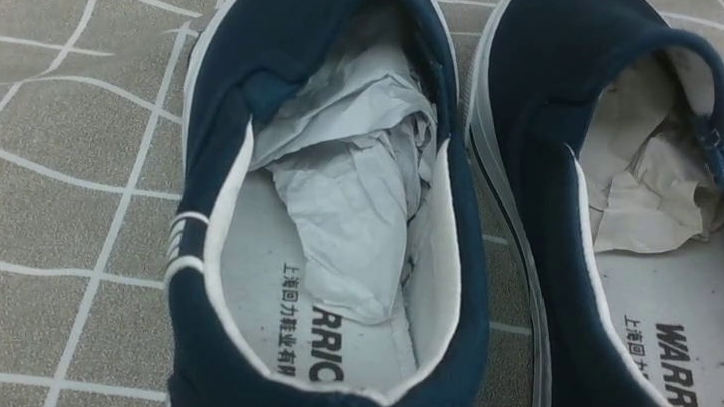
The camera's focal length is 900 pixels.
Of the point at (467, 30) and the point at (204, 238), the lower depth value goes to the point at (204, 238).
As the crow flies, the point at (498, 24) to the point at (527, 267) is 98 mm.
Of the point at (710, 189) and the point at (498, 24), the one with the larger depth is the point at (498, 24).
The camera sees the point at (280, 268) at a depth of 251 mm.
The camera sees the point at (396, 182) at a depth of 256 mm.
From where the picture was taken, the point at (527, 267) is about 277 mm away.
